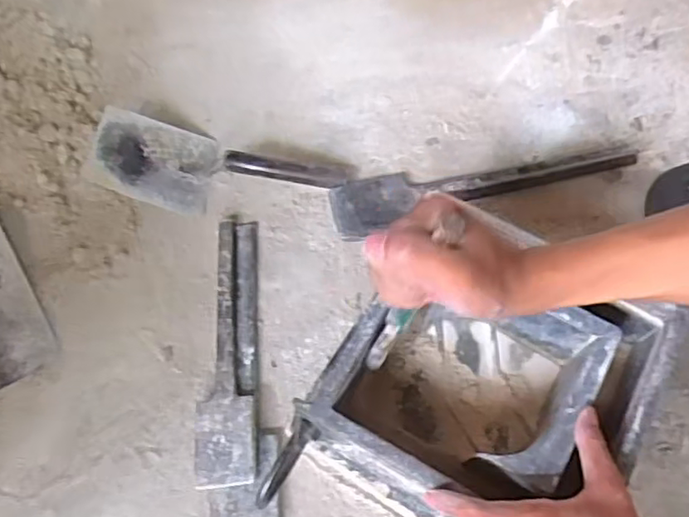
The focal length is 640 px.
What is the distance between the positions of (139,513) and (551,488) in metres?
0.37

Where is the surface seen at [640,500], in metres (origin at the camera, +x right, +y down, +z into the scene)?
(0.269, 0.220, 0.580)

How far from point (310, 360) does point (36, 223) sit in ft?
1.17

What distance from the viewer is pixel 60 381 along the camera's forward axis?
651 mm

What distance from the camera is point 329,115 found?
2.519ft

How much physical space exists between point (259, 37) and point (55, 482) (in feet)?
1.84

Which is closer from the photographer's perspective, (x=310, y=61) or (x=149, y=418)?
(x=149, y=418)

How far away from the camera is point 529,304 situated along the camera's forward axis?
38.4cm

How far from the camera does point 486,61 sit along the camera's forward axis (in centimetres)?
78.4

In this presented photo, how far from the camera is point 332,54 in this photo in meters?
0.80

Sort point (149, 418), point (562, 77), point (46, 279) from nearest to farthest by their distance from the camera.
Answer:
point (149, 418) → point (46, 279) → point (562, 77)

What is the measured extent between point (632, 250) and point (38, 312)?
58.5 cm

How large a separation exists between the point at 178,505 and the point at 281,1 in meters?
0.62

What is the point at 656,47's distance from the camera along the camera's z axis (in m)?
0.80

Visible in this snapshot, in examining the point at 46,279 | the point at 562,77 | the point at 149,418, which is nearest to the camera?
the point at 149,418

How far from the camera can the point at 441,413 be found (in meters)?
0.57

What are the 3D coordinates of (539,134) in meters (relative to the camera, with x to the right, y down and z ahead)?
(0.228, -0.145, 0.746)

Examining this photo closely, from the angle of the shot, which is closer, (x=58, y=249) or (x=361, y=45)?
(x=58, y=249)

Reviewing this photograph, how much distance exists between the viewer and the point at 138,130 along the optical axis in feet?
2.40

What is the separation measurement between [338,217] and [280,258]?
0.08m

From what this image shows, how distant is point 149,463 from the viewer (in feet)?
2.00

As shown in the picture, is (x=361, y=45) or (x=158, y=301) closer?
(x=158, y=301)

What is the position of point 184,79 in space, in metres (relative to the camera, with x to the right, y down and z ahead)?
(-0.201, -0.225, 0.804)
